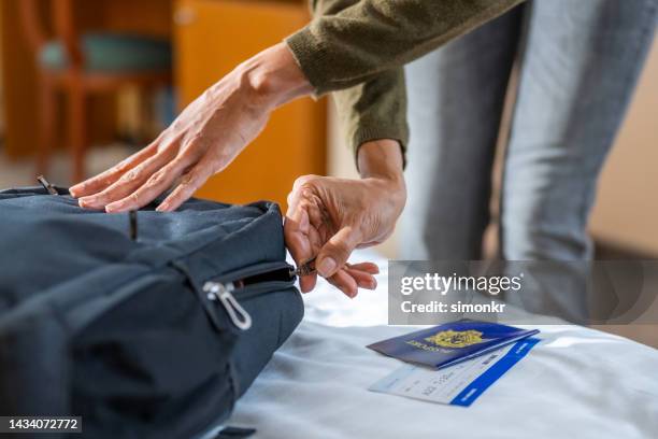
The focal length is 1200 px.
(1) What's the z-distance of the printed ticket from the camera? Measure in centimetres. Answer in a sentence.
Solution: Its depth is about 95.9 centimetres.
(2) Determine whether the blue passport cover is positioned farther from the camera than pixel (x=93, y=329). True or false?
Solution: true
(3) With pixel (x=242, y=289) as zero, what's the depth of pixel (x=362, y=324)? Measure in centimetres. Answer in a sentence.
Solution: The gap is 16.0 centimetres.
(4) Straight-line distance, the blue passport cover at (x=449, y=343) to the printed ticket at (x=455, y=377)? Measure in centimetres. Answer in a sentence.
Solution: That's roughly 5.6 centimetres.
